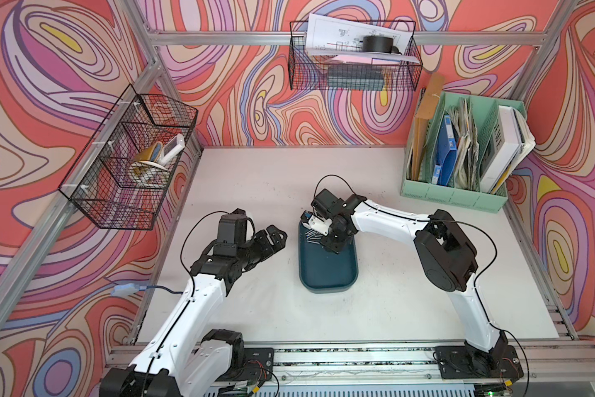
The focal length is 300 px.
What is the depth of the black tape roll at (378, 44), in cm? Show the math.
Real size: about 9.6 cm
Opposite edges: (361, 42), (396, 45)
Size in the image = sqrt((396 - 361)^2 + (45 - 42)^2) = 35 px
Depth = focal length * real size / size in the image = 300 * 9.6 / 35 = 82.3 cm
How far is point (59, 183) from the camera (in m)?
0.588
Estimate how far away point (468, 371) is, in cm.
73.2
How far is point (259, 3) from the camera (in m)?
0.861
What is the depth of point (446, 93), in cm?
103.9
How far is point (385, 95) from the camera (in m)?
1.100
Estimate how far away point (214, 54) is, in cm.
96.7
